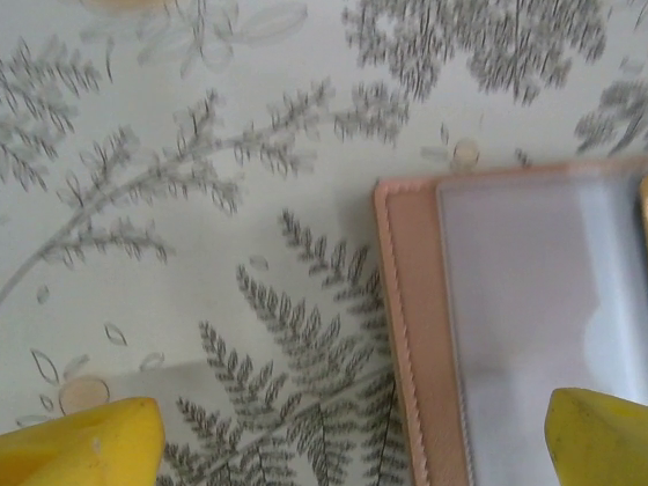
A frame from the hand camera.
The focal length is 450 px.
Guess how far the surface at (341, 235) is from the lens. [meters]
The surface at (341, 235) sits about 0.128 meters away.
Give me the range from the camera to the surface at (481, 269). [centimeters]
Close to 12.5 centimeters.
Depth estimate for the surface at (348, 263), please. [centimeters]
Looks like 12.8 centimeters.
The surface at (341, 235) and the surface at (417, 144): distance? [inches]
Close to 1.4 inches.
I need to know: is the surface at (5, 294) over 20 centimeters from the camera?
Nope.
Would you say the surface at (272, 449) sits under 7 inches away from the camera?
Yep.
